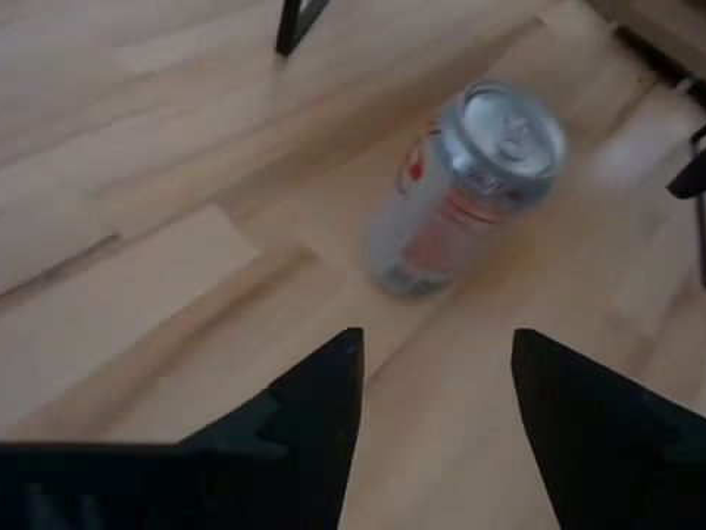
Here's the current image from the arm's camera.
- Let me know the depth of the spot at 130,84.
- 30.1cm
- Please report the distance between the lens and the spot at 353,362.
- 8.9cm
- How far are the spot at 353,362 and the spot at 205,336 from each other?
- 17.7cm
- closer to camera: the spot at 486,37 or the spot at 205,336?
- the spot at 205,336
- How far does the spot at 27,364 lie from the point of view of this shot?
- 22.1cm
